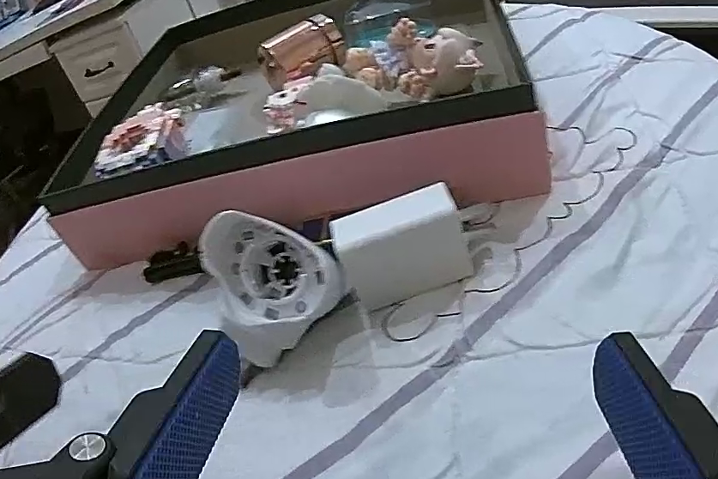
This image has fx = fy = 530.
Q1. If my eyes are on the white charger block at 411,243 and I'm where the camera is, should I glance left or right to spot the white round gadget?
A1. left

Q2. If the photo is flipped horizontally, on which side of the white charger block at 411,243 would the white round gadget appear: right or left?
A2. right

